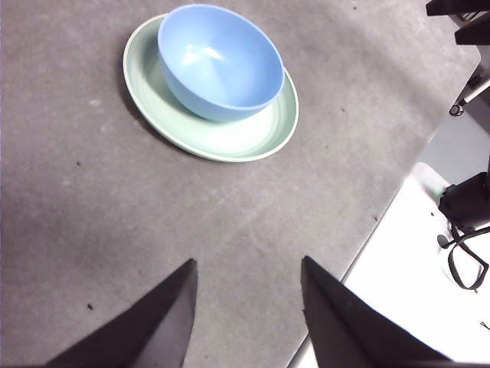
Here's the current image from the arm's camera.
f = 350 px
### Is the green plate at (256, 137) within 3.9 cm of the gripper's line of approach? Return a boolean.
true

### Suppose you drive the end effector forward by 70 cm. Would you still come up short of the blue bowl at (223, 69)? Return a boolean.
false

### Give the along-axis distance from the fingertip plane to the green plate at (256, 137). Report lengths in centimetres. Digits only.
29.7

